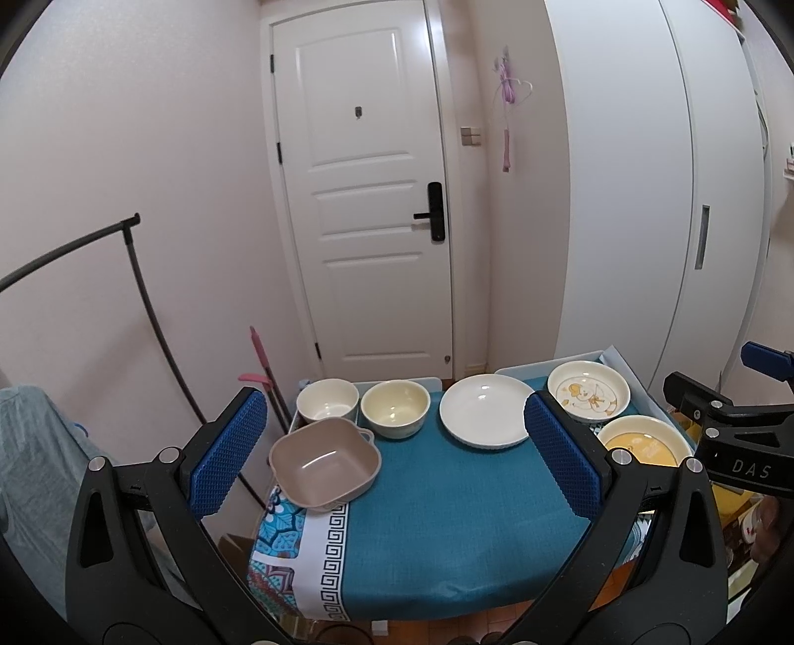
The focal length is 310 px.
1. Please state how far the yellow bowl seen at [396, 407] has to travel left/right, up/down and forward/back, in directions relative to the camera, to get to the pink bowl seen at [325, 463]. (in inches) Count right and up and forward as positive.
-4.9, -3.2, -3.6
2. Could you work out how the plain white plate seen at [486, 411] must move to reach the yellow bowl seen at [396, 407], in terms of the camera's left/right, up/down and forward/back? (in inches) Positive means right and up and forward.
-6.9, 0.4, 0.5
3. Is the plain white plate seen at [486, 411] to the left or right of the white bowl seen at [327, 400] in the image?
right
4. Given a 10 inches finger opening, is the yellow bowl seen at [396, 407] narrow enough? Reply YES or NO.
YES
